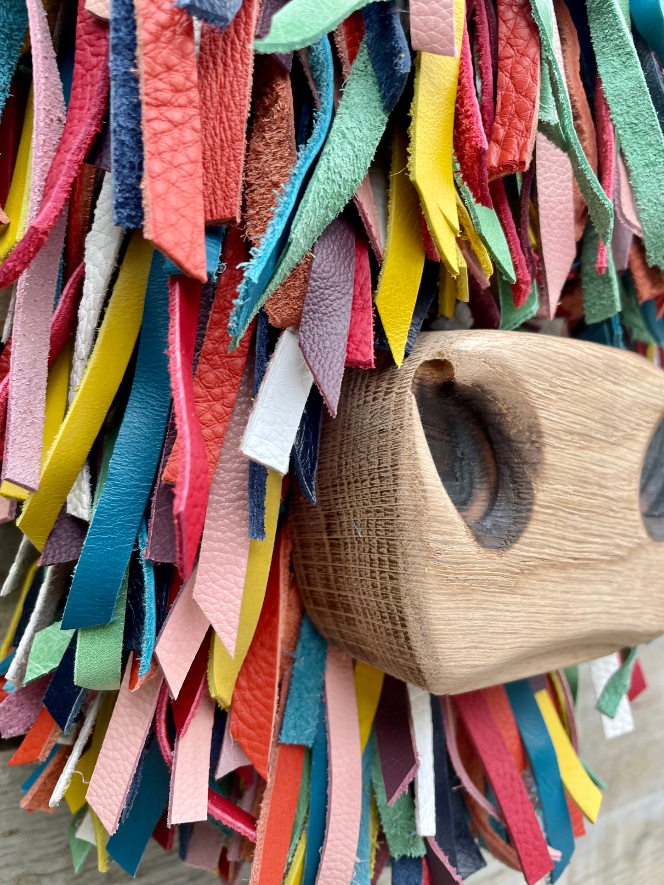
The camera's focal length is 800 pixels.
<question>Guess how far the yellow leather strip at [90, 395] is from the lens.
a) 15.1 inches
b) 9.6 inches</question>
<answer>b) 9.6 inches</answer>
<question>What's the distance from my viewpoint to the textured pebbled leather at [226, 528]?
a) 9.9 inches
b) 16.7 inches</question>
<answer>a) 9.9 inches</answer>
<question>Depth reading at the green leather strip at [337, 163]?
a) 9.2 inches
b) 19.0 inches
c) 4.4 inches
d) 2.1 inches</question>
<answer>a) 9.2 inches</answer>
<question>The red leather strip at [187, 421] closer than 12 inches to the lens?
a) Yes
b) No</question>
<answer>a) Yes</answer>
<question>Camera distance of point [335, 579]?
a) 49.1 inches
b) 10.7 inches
c) 5.0 inches
d) 23.0 inches</question>
<answer>b) 10.7 inches</answer>
<question>How far off is the purple leather strip at [329, 308] from whoever took this picture?
a) 9.5 inches
b) 19.9 inches</question>
<answer>a) 9.5 inches</answer>
<question>So how far away from us is the cut leather scrap at [127, 469] in this picture?
a) 16.9 inches
b) 5.5 inches
c) 3.2 inches
d) 9.7 inches</question>
<answer>d) 9.7 inches</answer>
